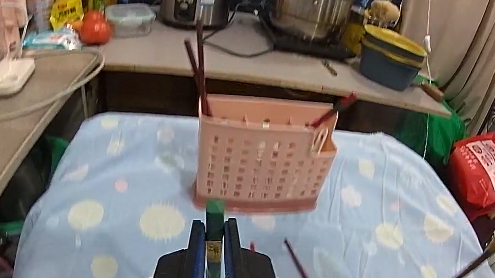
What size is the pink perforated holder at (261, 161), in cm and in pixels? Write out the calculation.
Real size ~ 15.9 cm
Opposite edges: (262, 211), (270, 99)
Size in pixels = sqrt((270 - 262)**2 + (211 - 99)**2) = 112 px
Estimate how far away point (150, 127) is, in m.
0.534
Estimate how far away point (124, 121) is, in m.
0.554
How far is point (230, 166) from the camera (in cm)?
38.5
